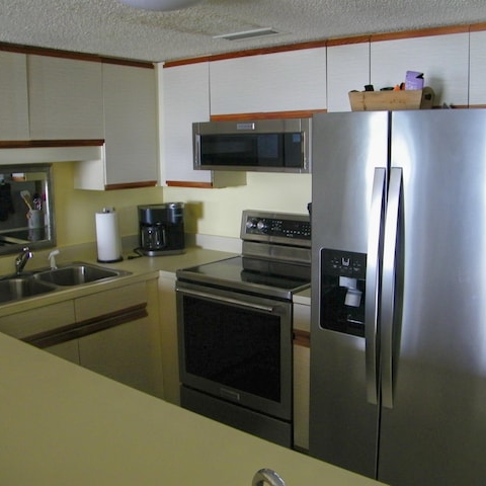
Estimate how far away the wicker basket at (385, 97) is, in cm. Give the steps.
Edges: (349, 101), (434, 98)
Physical span ≈ 33.4 cm
Span in the image = √((434 − 349)² + (101 − 98)²) = 85 px
Focal length ≈ 580 px
Depth = focal length × physical span / span in the image = 580 × 33.4 / 85 = 227.9 cm
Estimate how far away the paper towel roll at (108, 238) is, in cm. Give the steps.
Edges: (106, 207), (110, 263)
Physical span ≈ 30.9 cm
Span in the image = √((110 − 106)² + (263 − 207)²) = 56 px
Depth = focal length × physical span / span in the image = 580 × 30.9 / 56 = 320.0 cm
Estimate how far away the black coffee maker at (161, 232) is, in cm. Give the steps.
Edges: (161, 203), (161, 255)
Physical span ≈ 30.8 cm
Span in the image = 255 − 203 = 52 px
Depth = focal length × physical span / span in the image = 580 × 30.8 / 52 = 343.5 cm
